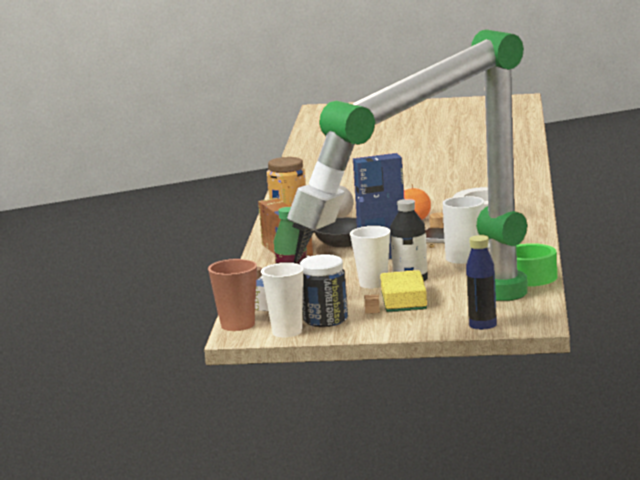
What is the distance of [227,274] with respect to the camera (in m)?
3.108

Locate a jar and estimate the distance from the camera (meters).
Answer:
(324,291), 3.113 meters

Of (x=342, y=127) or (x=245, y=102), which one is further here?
(x=245, y=102)

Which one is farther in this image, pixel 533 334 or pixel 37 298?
pixel 37 298

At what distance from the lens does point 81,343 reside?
504.4 centimetres

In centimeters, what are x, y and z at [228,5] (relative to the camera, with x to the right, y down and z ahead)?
(-31.0, -79.6, 644.7)

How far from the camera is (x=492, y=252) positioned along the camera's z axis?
319.6 centimetres

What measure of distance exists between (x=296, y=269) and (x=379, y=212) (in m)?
0.361

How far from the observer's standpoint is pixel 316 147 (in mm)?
4286

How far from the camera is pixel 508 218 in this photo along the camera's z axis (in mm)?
3156

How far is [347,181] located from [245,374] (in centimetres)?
91.2

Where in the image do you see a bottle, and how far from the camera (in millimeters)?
(408,240), 3294 millimeters

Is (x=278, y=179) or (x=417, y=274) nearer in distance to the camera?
(x=417, y=274)

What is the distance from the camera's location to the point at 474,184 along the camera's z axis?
3.903m

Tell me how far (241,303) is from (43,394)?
1.693 m

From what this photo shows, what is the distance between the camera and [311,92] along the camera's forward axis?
21.763 ft

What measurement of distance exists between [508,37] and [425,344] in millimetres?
515

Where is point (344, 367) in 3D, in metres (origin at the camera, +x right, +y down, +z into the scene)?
(0.061, 0.318, 4.741)

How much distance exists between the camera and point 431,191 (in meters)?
3.875
